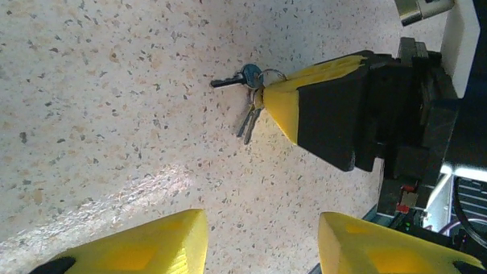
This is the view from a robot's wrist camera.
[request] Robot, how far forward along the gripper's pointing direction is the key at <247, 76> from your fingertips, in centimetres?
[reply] 11.9
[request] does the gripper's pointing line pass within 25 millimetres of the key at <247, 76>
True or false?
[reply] true
